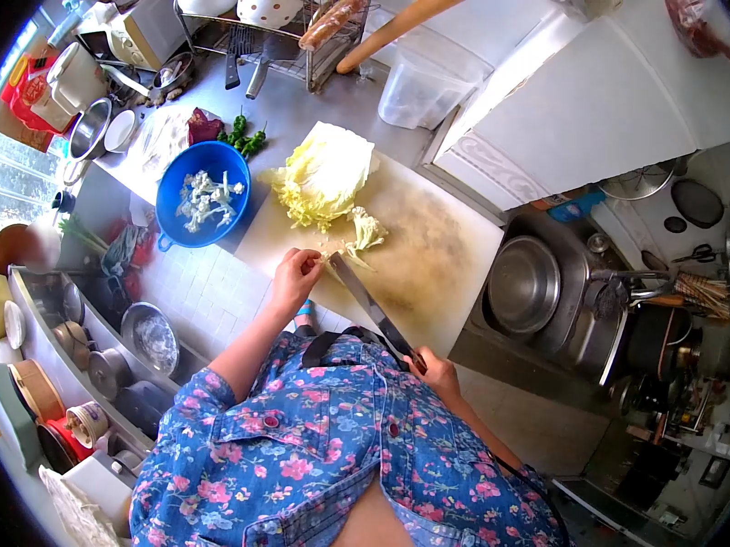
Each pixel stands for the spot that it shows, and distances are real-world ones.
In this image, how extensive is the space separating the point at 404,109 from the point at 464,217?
0.924 ft

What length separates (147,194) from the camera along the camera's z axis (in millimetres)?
500

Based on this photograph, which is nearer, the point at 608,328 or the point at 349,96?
the point at 349,96

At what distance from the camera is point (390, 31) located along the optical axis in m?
0.351

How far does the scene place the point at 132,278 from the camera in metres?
1.161

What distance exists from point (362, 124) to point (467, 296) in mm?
503

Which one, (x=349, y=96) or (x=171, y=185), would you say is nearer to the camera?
(x=171, y=185)

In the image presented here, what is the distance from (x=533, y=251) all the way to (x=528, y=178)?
1.937 ft

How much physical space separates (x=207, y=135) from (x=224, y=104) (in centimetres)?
10.7

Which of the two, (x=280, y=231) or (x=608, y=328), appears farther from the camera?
(x=608, y=328)

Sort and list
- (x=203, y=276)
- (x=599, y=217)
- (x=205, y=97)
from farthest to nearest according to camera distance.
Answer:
(x=203, y=276) → (x=599, y=217) → (x=205, y=97)

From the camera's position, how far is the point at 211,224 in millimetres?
507

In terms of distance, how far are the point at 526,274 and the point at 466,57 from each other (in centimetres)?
75.0

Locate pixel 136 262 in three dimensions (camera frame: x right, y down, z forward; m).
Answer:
(-1.251, -0.050, 1.145)

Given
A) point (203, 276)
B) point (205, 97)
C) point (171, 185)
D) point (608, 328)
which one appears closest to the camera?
point (171, 185)

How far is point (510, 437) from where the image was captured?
4.651ft

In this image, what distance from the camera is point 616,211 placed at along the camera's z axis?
1.758ft

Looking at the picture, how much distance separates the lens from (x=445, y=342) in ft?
1.931

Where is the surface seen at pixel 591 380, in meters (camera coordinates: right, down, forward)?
(0.831, 0.412, 0.729)

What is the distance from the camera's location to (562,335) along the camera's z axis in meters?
0.698

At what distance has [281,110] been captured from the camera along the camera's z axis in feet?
1.897

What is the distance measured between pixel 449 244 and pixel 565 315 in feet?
1.756

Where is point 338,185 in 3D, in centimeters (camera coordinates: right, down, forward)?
(-5.3, -17.1, 52.4)
